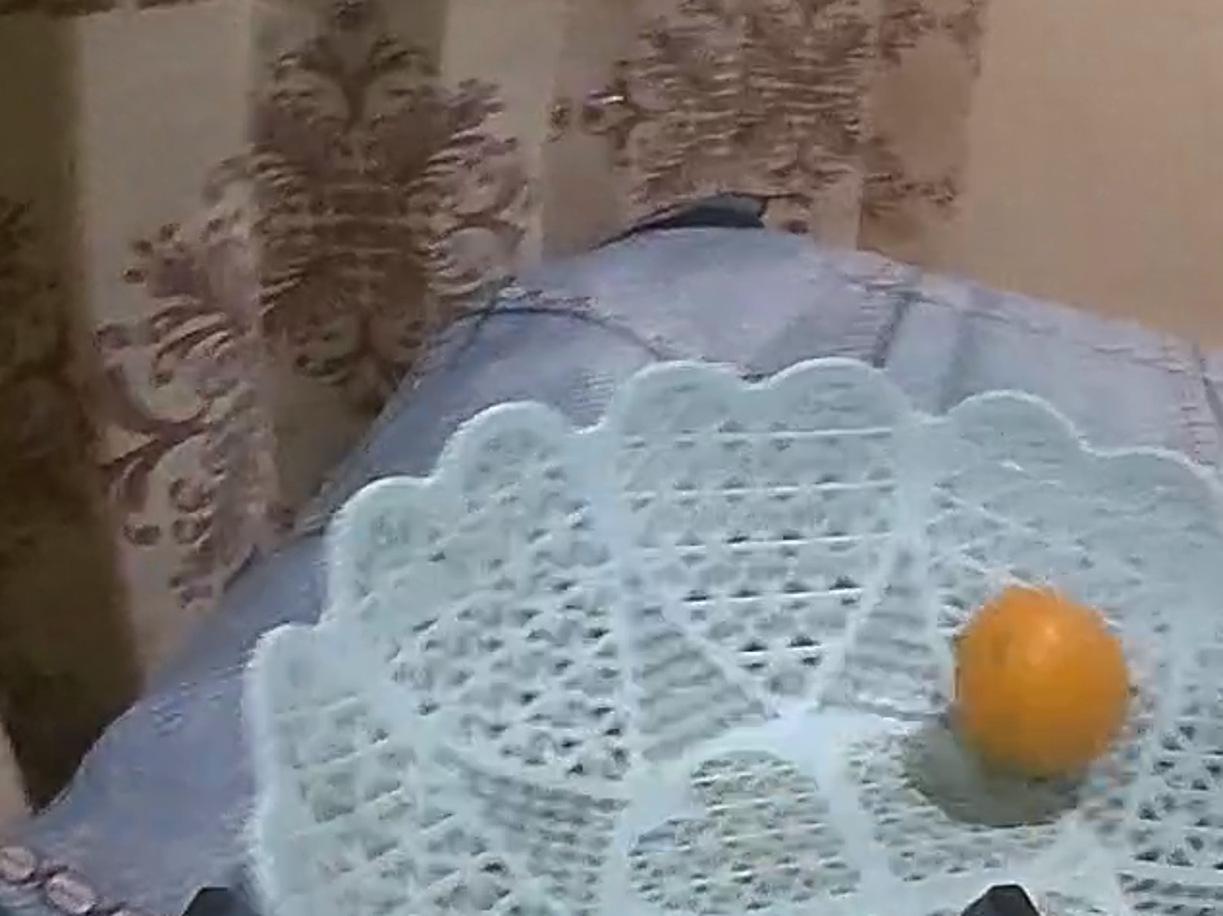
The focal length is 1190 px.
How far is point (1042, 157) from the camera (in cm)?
100.9
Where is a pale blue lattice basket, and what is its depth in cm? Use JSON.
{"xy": [618, 834], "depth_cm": 22.1}
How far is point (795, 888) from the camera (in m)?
0.21
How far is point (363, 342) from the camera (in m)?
0.41
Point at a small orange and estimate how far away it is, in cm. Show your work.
Location: (1036, 658)
Edge pixels: (1042, 589), (1042, 776)
Size in the image = 776 − 589 = 187 px
Real size ≈ 3.7 cm
Depth = focal length × real size / size in the image = 1190 × 3.7 / 187 = 23.5 cm
